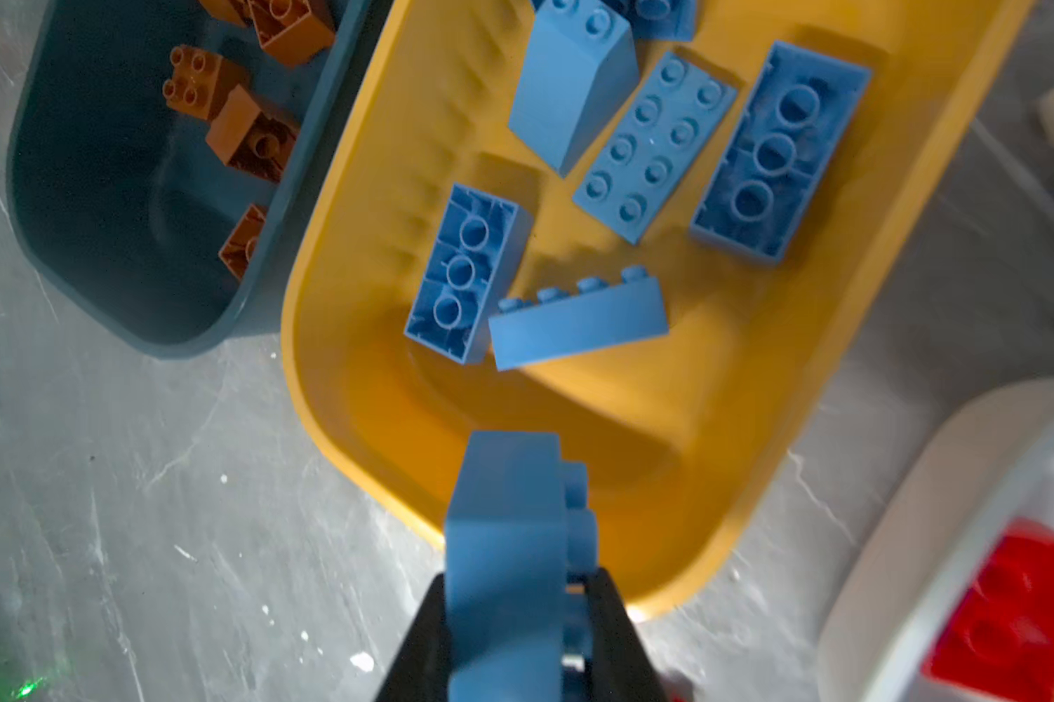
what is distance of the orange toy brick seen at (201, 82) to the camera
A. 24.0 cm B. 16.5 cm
A
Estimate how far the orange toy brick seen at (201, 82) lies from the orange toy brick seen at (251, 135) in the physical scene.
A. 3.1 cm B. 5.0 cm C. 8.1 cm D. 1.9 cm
B
